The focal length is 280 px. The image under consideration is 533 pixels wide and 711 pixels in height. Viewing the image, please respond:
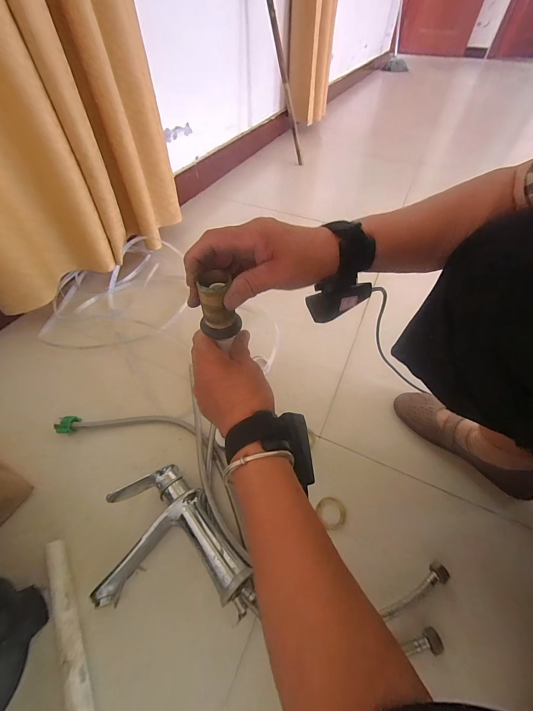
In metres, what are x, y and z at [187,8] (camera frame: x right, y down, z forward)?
(-0.278, -1.227, 0.976)

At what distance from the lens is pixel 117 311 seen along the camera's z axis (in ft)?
2.459

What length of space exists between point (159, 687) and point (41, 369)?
1.979 ft

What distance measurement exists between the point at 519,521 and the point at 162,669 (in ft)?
1.831

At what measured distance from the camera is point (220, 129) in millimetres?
1492

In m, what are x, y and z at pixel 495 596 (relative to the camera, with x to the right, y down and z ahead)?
(0.314, 0.328, 0.382)

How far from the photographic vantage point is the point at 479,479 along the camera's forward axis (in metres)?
0.492

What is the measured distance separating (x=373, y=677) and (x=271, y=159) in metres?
1.627

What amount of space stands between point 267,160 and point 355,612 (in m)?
1.590

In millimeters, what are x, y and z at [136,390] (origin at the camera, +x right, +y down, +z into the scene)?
(-272, 72, 591)

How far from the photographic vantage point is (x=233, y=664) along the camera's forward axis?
1.211 feet

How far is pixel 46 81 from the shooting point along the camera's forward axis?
49.3 centimetres

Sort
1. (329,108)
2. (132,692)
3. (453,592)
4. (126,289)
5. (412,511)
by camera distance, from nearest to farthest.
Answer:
(132,692) → (453,592) → (412,511) → (126,289) → (329,108)

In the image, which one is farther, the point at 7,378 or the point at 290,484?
the point at 7,378

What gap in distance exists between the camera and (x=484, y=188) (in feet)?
0.866

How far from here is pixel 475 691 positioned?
33.3 centimetres

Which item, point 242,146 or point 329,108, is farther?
point 329,108

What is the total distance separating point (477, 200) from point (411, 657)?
534 millimetres

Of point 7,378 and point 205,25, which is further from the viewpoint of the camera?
point 205,25

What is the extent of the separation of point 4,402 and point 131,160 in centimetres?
60.3

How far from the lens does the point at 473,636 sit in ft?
1.194

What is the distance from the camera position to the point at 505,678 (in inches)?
13.46

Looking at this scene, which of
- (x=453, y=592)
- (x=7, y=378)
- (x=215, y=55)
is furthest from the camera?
(x=215, y=55)
